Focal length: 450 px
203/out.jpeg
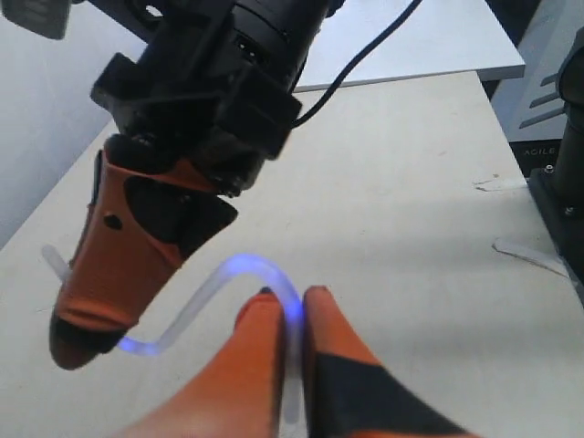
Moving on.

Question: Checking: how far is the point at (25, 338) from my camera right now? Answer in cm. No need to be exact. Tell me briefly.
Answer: About 52 centimetres.

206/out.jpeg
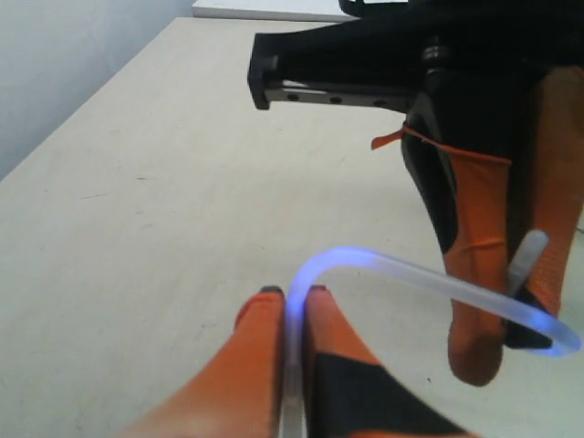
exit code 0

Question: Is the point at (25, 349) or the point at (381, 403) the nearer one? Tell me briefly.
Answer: The point at (381, 403), I think.

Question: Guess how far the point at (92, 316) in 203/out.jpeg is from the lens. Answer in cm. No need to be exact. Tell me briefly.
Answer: Looks like 21 centimetres.

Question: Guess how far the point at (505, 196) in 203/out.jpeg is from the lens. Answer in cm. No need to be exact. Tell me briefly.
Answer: Maybe 55 centimetres.

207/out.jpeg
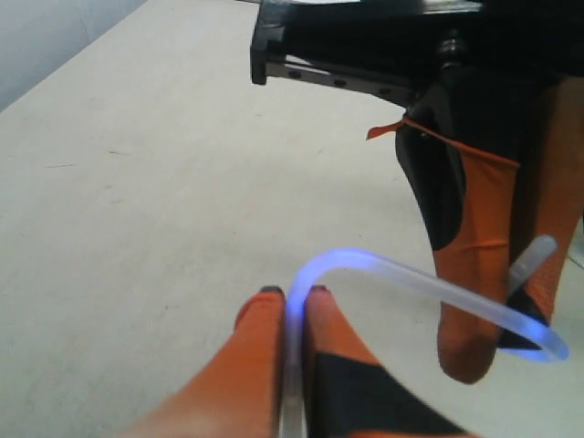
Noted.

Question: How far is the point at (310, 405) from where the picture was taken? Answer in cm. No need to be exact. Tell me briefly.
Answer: Somewhere near 8 centimetres.

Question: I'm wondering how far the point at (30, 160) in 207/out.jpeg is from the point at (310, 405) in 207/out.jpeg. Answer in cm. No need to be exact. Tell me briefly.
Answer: Around 57 centimetres, point to point.

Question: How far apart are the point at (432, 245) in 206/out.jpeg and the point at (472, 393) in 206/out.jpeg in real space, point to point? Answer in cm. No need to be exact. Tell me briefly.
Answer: 15 centimetres or so.

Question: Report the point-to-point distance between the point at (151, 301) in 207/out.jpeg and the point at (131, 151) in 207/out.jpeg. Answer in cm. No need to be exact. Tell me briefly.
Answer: Looks like 22 centimetres.

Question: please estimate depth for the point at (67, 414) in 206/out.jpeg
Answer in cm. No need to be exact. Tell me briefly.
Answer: About 37 centimetres from the camera.

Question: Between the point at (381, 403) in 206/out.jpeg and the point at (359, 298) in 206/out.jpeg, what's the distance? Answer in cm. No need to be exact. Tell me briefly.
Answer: Close to 36 centimetres.

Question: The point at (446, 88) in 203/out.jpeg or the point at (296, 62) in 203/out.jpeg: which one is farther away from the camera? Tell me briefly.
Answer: the point at (446, 88) in 203/out.jpeg

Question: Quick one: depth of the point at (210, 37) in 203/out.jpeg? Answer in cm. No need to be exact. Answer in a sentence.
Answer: It's about 20 centimetres away.

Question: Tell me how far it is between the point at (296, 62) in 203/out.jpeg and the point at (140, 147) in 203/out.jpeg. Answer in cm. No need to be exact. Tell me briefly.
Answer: Close to 9 centimetres.

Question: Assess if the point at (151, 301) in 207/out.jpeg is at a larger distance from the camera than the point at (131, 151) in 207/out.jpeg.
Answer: No.

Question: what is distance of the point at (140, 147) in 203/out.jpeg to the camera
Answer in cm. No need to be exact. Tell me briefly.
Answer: Roughly 20 centimetres from the viewpoint.

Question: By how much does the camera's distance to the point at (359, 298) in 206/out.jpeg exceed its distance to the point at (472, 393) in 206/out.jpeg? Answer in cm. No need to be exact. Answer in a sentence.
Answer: The point at (359, 298) in 206/out.jpeg is farther by 7 centimetres.

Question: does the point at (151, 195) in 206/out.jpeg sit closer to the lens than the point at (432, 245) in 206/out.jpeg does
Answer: No.

